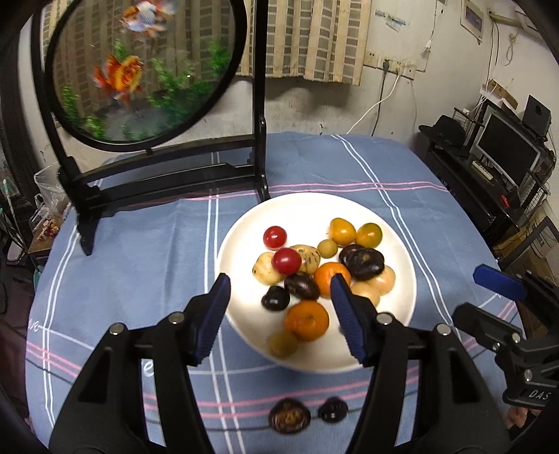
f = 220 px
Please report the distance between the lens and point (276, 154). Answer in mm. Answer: 443 mm
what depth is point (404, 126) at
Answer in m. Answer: 1.003 m
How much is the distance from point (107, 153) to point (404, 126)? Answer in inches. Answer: 64.1 in
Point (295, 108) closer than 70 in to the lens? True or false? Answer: true
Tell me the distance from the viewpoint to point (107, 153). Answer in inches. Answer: 31.0 in
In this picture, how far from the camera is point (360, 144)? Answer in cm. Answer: 48.4 cm
